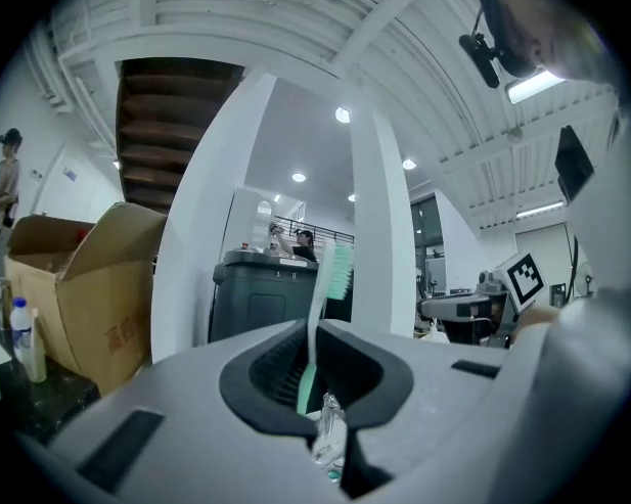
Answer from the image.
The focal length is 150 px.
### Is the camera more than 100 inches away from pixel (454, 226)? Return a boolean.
True

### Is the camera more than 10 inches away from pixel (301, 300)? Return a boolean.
True

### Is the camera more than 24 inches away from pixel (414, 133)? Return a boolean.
True

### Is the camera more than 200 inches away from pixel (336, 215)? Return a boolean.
True

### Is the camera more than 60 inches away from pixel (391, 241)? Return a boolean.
False

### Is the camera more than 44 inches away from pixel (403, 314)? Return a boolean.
False

